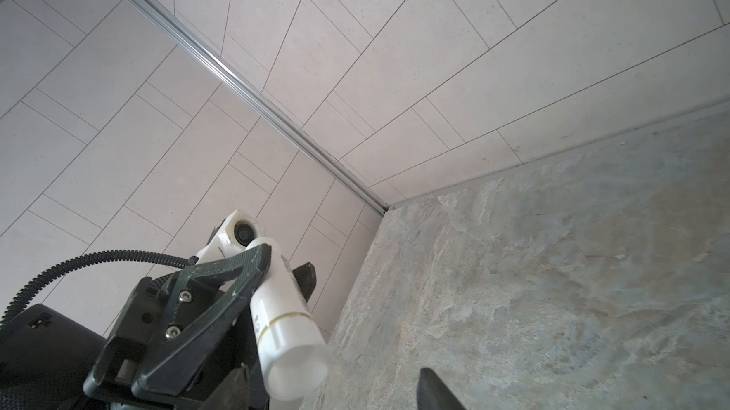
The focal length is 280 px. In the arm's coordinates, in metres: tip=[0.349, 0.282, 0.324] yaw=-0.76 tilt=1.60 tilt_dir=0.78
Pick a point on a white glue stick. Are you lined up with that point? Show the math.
White glue stick: at (291, 345)
Where the gripper would land if lowered straight down: below the image
Error right in the image ≈ 0.000 m
Error up in the image ≈ 0.007 m
Image right, in the arm's axes = (cos(yaw), sin(yaw)) = (cos(-0.76), sin(-0.76)) = (0.725, -0.689)
Image up, in the arm's axes = (-sin(yaw), cos(yaw)) = (0.689, 0.725)
Move = error right × image right + error up × image up = 0.000 × (0.725, -0.689) + 0.007 × (0.689, 0.725) = (0.005, 0.005) m
Goal = tip + move = (0.349, 0.282) + (0.005, 0.005) = (0.354, 0.287) m
Distance to move = √(0.005² + 0.005²) = 0.007 m
Lined up (within 0.02 m)? 0.007 < 0.02, so yes
